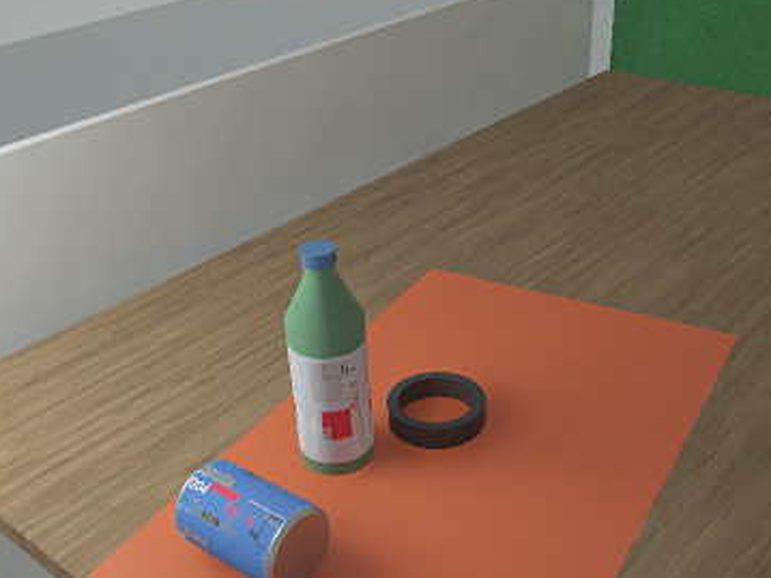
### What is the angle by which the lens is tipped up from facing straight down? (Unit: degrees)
62 degrees

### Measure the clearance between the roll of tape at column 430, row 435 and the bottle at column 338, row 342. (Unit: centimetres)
2.4 centimetres

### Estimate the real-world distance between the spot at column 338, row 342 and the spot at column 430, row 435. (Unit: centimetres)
15.0 centimetres

